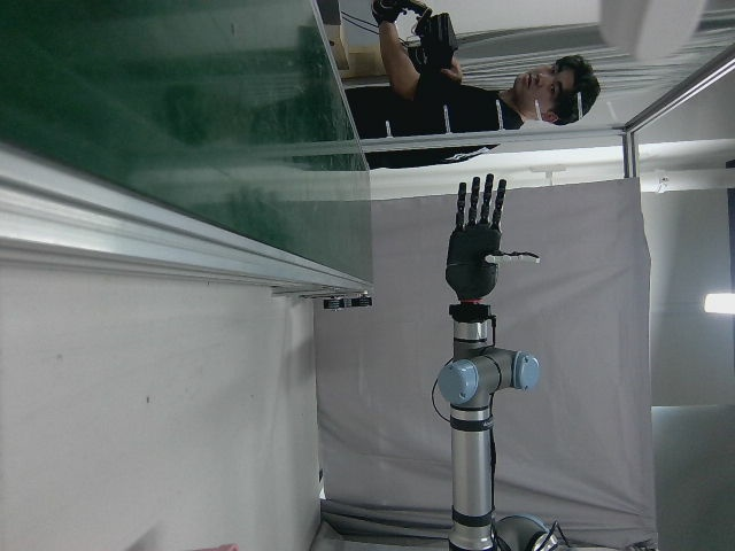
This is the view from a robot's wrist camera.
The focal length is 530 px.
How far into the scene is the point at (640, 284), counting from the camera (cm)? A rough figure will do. 148 cm, roughly.
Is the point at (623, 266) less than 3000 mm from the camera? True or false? true
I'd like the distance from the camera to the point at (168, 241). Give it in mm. It's 190 mm away.
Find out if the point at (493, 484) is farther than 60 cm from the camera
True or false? true
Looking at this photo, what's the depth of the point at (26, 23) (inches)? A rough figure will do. The depth is 5 in.
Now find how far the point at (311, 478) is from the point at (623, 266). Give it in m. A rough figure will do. Around 1.04 m.
